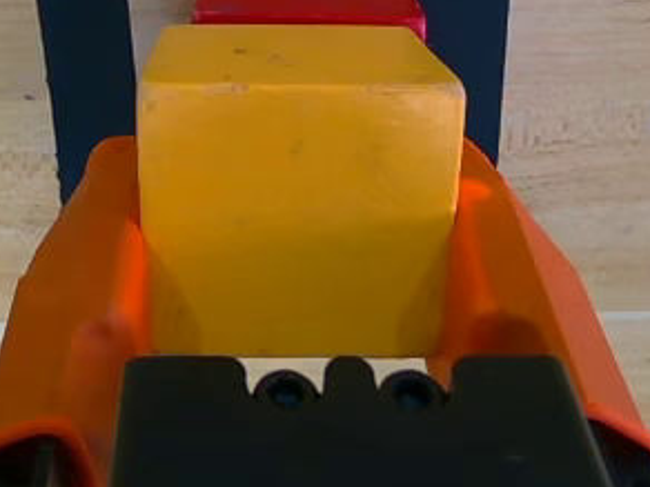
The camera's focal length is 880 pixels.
the rectangular block at column 301, row 145 width across ... 4.1cm
the rectangular block at column 301, row 145 camera distance ... 11.1cm
